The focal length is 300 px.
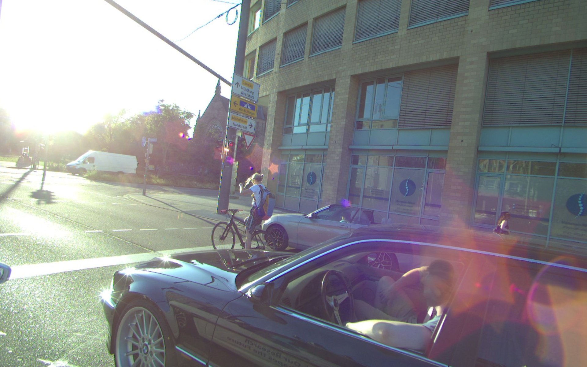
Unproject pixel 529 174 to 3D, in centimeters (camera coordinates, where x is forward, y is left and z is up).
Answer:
(1269, -988, 71)

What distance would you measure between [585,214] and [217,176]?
6592cm

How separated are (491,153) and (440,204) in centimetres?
251

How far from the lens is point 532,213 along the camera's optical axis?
10295 mm

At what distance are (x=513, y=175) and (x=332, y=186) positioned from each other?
711cm

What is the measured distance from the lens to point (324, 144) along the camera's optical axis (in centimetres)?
1608

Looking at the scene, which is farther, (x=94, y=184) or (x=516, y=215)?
(x=94, y=184)

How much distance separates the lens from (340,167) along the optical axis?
1435 cm

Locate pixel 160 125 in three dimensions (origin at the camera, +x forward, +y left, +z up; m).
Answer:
(46.22, 20.67, 9.72)

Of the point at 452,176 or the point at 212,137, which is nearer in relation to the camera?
the point at 452,176

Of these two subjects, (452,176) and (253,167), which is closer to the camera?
(452,176)

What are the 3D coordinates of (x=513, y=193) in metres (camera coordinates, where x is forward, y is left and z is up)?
(10.62, -7.71, -0.06)

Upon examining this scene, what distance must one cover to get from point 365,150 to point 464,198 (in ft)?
16.2

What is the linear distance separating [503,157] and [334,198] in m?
6.84

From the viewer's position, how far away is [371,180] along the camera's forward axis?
14206mm

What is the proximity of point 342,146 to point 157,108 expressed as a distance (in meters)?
43.3

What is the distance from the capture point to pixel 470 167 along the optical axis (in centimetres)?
1073

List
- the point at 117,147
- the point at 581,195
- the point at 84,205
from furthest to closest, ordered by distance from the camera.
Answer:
the point at 117,147, the point at 84,205, the point at 581,195

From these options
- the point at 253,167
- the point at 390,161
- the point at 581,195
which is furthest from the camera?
the point at 253,167

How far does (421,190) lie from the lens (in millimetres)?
12489

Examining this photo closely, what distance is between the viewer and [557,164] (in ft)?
32.3

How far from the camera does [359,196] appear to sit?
1439 centimetres

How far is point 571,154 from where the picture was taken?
971 centimetres
